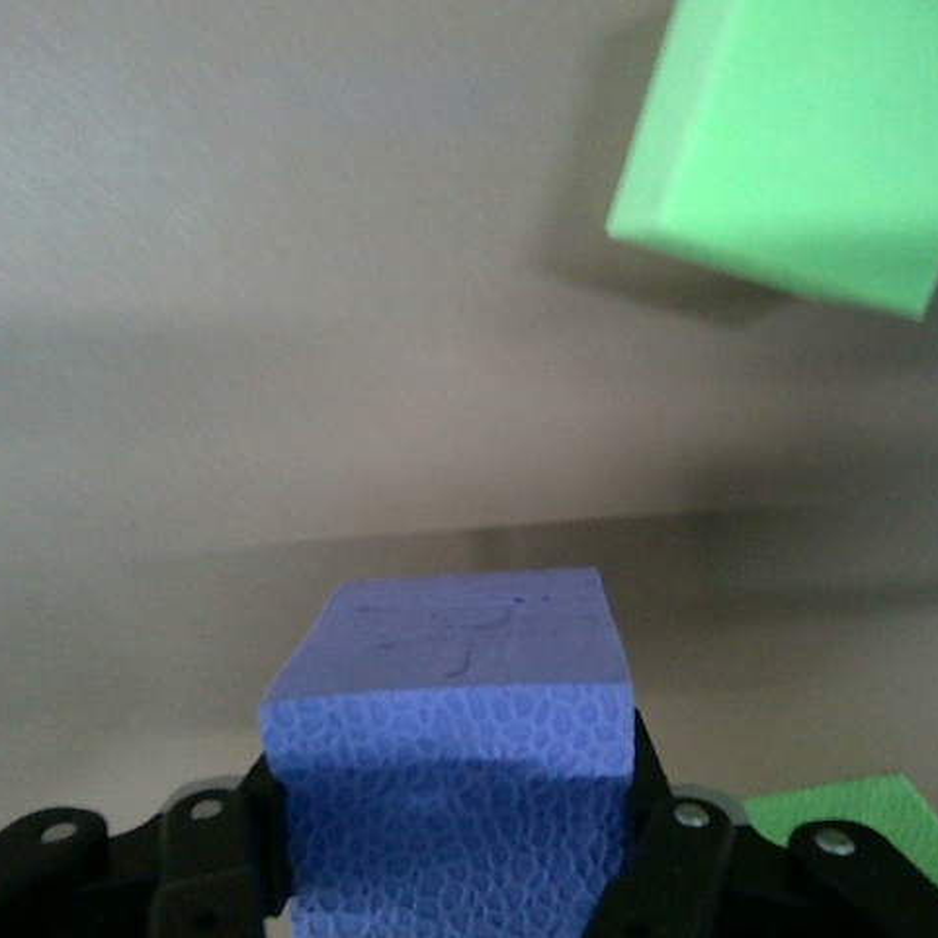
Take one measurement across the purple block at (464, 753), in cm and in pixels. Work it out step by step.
Real span ≈ 5.8 cm
Endpoints: (269, 757), (632, 751)
Apparent span = √((632 - 269)² + (757 - 751)²) = 363 px
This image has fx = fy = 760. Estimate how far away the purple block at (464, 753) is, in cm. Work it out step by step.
Depth = focal length · real span / apparent span = 760 · 5.8 / 363 = 12.1 cm
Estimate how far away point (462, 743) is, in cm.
11.7
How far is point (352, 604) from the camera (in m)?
0.157
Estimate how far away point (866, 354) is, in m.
0.218
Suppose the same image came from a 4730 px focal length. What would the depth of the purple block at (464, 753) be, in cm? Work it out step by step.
Depth = focal length · real span / apparent span = 4730 · 5.8 / 363 = 75.6 cm
